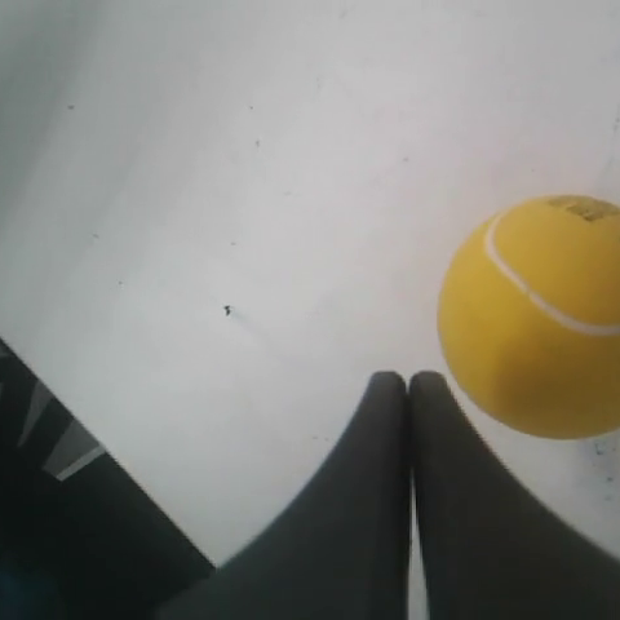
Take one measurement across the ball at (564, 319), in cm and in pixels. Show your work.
True size ≈ 5.9 cm
Edges: (564, 195), (564, 438)
Apparent size = 438 - 195 = 243 px
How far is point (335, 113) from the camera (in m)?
0.206
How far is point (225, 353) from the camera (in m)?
0.220
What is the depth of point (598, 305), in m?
0.139
